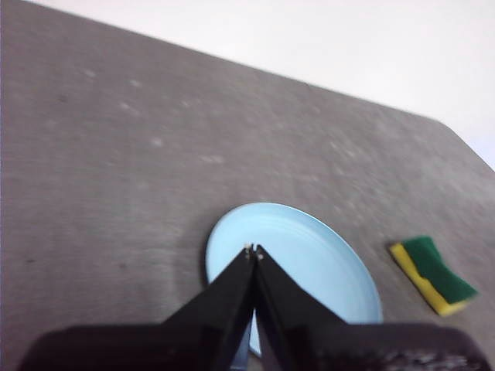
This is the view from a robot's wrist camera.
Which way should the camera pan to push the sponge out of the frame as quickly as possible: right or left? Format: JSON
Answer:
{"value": "left"}
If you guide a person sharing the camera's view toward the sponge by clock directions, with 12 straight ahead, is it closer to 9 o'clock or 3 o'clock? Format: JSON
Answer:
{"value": "3 o'clock"}
